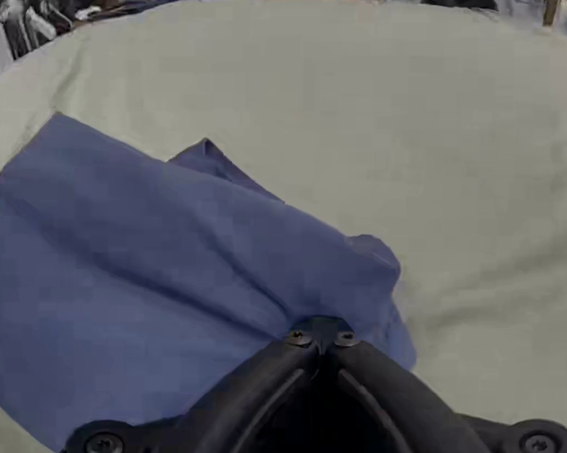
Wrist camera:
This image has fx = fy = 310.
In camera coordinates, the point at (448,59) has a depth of 31.8 cm.
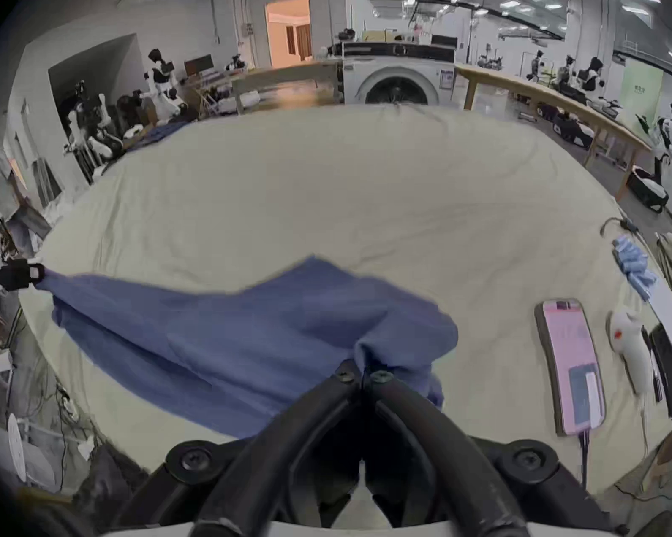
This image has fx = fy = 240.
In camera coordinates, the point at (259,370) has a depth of 20.0 cm.
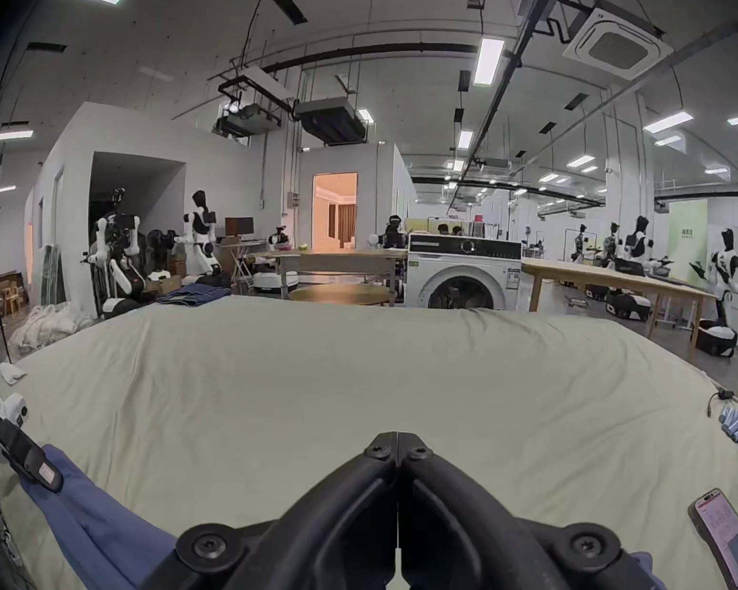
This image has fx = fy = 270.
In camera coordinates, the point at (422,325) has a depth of 77.5 cm.
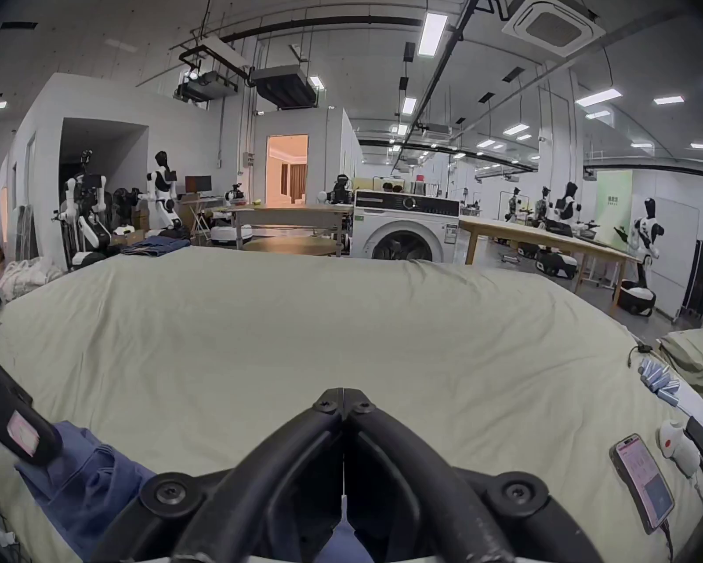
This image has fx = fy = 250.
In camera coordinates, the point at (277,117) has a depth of 544.6 cm.
